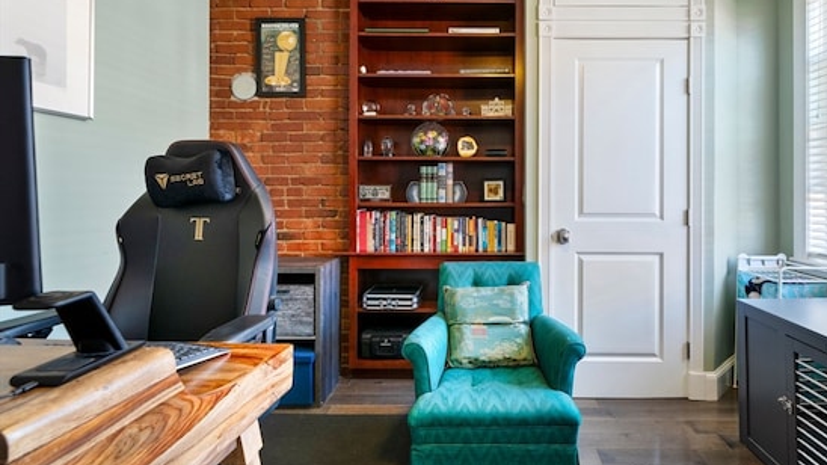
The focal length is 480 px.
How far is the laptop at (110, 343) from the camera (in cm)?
61.2
